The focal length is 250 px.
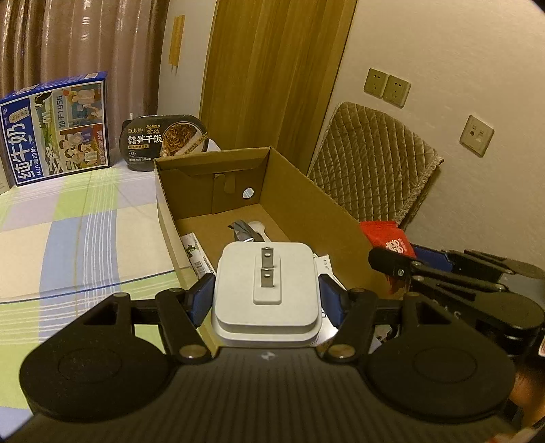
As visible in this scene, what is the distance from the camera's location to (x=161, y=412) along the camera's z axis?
3.7 cm

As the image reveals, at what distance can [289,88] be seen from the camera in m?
0.777

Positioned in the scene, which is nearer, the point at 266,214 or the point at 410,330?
the point at 410,330

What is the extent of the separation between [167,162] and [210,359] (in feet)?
1.160

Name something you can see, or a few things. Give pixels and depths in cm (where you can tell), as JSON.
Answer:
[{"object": "cardboard box", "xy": [306, 190], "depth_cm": 39.0}, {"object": "white plug adapter", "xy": [266, 289], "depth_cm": 12.4}, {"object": "quilted tan cloth", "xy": [371, 160], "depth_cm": 73.6}, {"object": "bench", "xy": [68, 221], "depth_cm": 37.3}, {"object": "blue milk carton box", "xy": [55, 129]}]

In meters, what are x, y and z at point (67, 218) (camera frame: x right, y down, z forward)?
(-0.384, 0.003, 0.378)

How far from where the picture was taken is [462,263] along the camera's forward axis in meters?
0.155

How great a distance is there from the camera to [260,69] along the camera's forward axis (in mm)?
678

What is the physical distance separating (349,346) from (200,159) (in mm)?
374

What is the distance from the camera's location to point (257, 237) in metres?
0.340

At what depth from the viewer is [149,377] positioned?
47mm

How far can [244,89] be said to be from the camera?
69.8 centimetres

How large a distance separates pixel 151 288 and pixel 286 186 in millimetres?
274

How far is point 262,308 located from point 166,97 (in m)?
1.214

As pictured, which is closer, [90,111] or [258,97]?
[90,111]

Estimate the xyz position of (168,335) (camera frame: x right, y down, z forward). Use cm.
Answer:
(-3.0, 3.5, 6.6)

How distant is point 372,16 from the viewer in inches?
24.30

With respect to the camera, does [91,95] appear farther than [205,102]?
No
